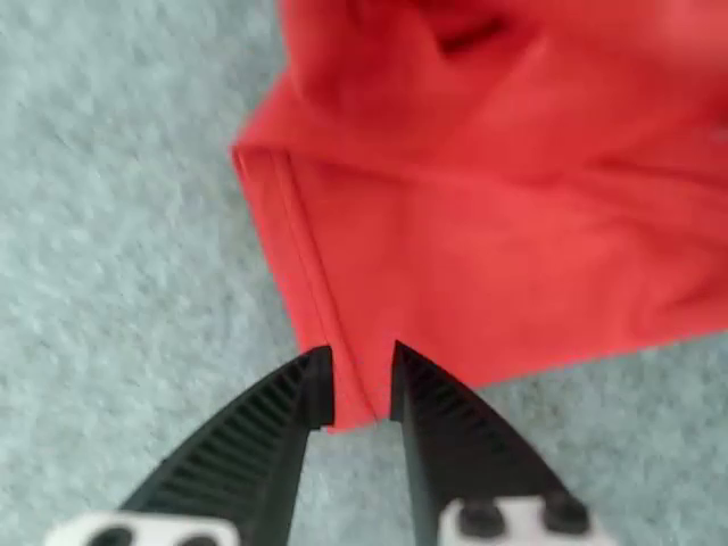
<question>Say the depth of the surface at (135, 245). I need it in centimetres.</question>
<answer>21.3 cm</answer>
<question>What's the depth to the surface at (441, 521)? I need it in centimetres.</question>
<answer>7.6 cm</answer>
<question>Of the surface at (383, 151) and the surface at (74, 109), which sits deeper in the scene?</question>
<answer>the surface at (74, 109)</answer>
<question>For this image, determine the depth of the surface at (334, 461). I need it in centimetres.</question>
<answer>20.4 cm</answer>
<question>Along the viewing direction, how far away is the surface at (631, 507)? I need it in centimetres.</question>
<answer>18.3 cm</answer>
